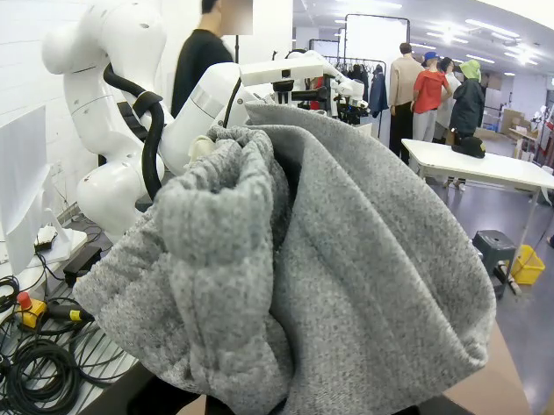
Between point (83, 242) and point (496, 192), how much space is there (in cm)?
454.1

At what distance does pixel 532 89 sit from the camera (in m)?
4.954

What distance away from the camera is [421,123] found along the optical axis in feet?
11.160

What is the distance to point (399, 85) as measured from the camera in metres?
3.633

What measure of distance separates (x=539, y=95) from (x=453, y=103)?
375.6cm

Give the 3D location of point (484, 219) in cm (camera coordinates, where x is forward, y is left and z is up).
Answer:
(285.8, -218.0, -11.4)

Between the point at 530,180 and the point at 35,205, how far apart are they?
2.350 meters

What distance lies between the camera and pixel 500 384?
0.391 meters

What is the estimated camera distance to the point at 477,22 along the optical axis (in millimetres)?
3680

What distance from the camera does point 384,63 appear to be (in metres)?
3.769

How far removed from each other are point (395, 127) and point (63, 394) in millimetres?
4195

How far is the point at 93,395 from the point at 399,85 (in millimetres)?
4170

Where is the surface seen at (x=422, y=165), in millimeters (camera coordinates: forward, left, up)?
(1606, -795, 234)

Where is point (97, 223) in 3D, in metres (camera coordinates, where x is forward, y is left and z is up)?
(0.606, 0.382, -0.032)

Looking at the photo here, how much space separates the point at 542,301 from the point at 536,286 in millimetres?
193

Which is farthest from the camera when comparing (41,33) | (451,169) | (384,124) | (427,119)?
(384,124)

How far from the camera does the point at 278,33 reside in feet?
11.636

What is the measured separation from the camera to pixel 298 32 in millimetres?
6033

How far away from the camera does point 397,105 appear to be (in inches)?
149.26

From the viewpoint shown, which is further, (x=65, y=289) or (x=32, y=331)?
(x=65, y=289)

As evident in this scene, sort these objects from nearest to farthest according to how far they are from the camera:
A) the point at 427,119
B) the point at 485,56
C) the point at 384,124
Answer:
1. the point at 427,119
2. the point at 384,124
3. the point at 485,56

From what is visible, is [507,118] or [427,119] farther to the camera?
[507,118]

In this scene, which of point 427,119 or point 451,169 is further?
point 427,119
